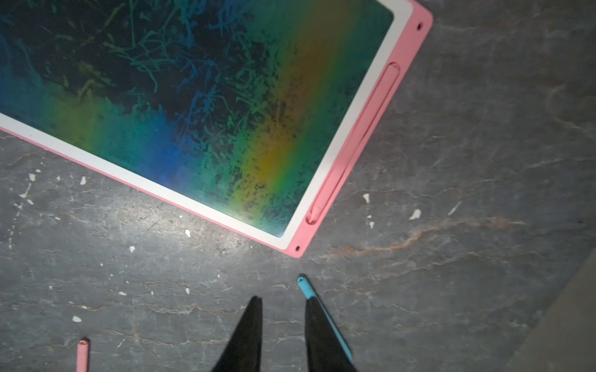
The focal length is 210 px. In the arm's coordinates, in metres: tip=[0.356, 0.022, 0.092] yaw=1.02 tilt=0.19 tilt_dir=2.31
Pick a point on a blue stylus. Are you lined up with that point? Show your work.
Blue stylus: pixel (303, 282)
Spot straight below the gripper: (286, 223)
Offset right in the picture ≈ 0.016 m
Offset up in the picture ≈ -0.056 m
Picture right, in the arm's axes = (cos(yaw), sin(yaw)) = (cos(1.02), sin(1.02)) = (0.523, 0.852)
Picture up, in the arm's axes = (-sin(yaw), cos(yaw)) = (-0.852, 0.523)
Move = offset right × picture right + offset up × picture up = 0.016 × (0.523, 0.852) + (-0.056) × (-0.852, 0.523) = (0.056, -0.016) m
New position = tip + move = (0.356, 0.022) + (0.056, -0.016) = (0.412, 0.006) m
Length of the move = √(0.056² + (-0.016)²) = 0.058 m
Lined up (within 0.02 m)? 0.058 ≥ 0.02, so no
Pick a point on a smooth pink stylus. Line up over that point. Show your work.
Smooth pink stylus: pixel (83, 344)
Spot straight below the gripper: (286, 223)
Offset right in the picture ≈ -0.196 m
Offset up in the picture ≈ -0.120 m
Picture right, in the arm's axes = (cos(yaw), sin(yaw)) = (cos(1.02), sin(1.02)) = (0.523, 0.852)
Picture up, in the arm's axes = (-sin(yaw), cos(yaw)) = (-0.852, 0.523)
Move = offset right × picture right + offset up × picture up = -0.196 × (0.523, 0.852) + (-0.120) × (-0.852, 0.523) = (0.000, -0.230) m
New position = tip + move = (0.356, 0.022) + (0.000, -0.230) = (0.356, -0.208) m
Length of the move = √(0.000² + (-0.230)²) = 0.230 m
Lined up before the move (within 0.02 m)? 0.230 ≥ 0.02, so no
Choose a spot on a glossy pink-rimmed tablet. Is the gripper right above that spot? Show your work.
Glossy pink-rimmed tablet: pixel (222, 104)
Spot straight below the gripper: (286, 223)
Offset right in the picture ≈ -0.044 m
Offset up in the picture ≈ 0.085 m
Picture right, in the arm's axes = (cos(yaw), sin(yaw)) = (cos(1.02), sin(1.02)) = (0.523, 0.852)
Picture up, in the arm's axes = (-sin(yaw), cos(yaw)) = (-0.852, 0.523)
Move = offset right × picture right + offset up × picture up = -0.044 × (0.523, 0.852) + 0.085 × (-0.852, 0.523) = (-0.095, 0.007) m
New position = tip + move = (0.356, 0.022) + (-0.095, 0.007) = (0.261, 0.029) m
Length of the move = √((-0.095)² + 0.007²) = 0.095 m
Lined up (within 0.02 m)? 0.095 ≥ 0.02, so no
